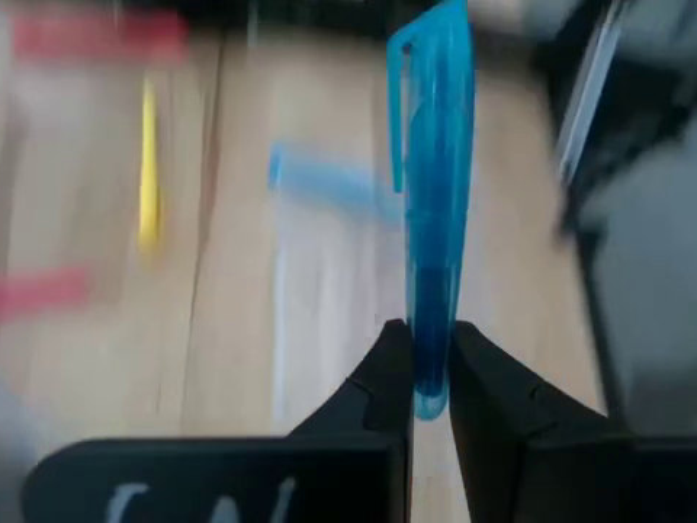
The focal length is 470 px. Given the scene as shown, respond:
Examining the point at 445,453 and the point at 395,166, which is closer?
the point at 445,453

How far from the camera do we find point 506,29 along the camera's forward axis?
1.646 ft

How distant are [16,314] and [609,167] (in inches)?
26.43

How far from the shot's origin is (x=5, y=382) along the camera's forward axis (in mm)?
303

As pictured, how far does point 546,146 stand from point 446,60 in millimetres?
452

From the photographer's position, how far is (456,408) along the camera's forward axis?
89 millimetres

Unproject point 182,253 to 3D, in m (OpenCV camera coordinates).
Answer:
(-0.121, -0.006, 0.356)

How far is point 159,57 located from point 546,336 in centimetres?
41.0

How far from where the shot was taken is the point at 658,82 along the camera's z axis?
0.534m

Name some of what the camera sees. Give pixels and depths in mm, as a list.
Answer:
- blue marker [429, 381]: 100 mm

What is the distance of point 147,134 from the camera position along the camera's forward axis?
380 millimetres

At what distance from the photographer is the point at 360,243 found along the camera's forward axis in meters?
0.390

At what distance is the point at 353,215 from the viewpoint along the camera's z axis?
39.7 cm

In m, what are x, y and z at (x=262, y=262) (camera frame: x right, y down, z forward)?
(-0.065, 0.001, 0.366)

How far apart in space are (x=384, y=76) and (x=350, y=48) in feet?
0.139

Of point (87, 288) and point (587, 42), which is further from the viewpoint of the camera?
point (587, 42)

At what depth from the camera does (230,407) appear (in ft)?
1.062

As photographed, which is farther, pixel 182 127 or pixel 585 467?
pixel 182 127
